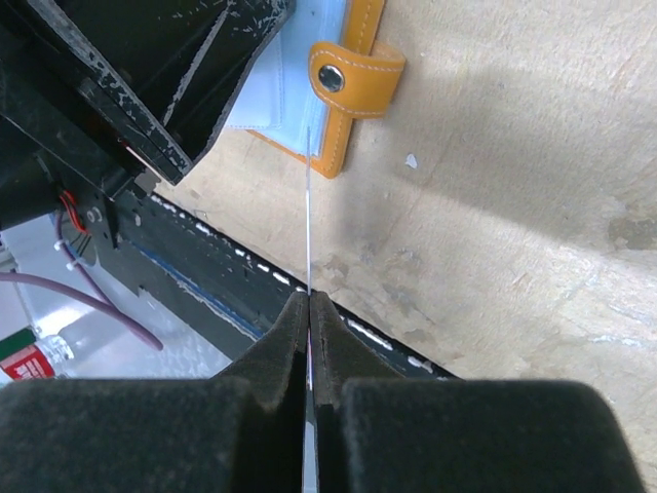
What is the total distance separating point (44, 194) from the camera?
1.285 feet

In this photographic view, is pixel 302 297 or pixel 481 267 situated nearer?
pixel 302 297

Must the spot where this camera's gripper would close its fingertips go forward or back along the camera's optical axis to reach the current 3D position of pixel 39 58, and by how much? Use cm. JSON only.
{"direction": "back", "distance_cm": 4.0}

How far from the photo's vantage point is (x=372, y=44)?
0.546 ft

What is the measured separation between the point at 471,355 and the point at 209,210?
0.181m

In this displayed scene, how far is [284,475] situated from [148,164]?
0.376 ft

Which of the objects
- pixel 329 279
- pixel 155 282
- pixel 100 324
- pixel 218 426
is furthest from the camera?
pixel 100 324

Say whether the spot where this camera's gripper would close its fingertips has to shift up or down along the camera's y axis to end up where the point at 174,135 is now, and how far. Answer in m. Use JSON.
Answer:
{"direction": "up", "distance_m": 0.055}

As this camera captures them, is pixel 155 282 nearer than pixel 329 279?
No

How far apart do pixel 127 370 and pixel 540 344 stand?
1.688ft

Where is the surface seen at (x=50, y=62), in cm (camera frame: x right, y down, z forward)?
(-7.0, -4.6, 11.0)

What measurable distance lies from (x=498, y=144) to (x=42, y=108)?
140mm

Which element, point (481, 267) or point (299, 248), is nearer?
point (481, 267)

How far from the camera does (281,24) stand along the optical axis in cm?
16.8

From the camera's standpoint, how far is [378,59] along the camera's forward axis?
15.3cm

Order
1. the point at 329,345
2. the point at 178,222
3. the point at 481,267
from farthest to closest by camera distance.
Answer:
1. the point at 178,222
2. the point at 481,267
3. the point at 329,345

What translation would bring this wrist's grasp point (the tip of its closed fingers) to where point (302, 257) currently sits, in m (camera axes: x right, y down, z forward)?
(-0.008, -0.012, 0.102)

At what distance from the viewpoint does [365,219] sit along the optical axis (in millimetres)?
210

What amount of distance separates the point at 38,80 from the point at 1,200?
326 mm

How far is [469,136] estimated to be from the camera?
16.3cm

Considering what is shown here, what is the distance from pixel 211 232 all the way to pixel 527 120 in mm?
208

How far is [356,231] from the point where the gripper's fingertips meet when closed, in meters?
0.075

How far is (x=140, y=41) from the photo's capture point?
128 mm

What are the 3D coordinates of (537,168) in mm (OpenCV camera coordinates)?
(71, -26, 153)

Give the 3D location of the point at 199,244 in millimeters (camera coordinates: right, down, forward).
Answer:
(-91, -1, 310)

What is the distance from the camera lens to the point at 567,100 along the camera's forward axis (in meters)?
0.139

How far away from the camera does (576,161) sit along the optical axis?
145mm
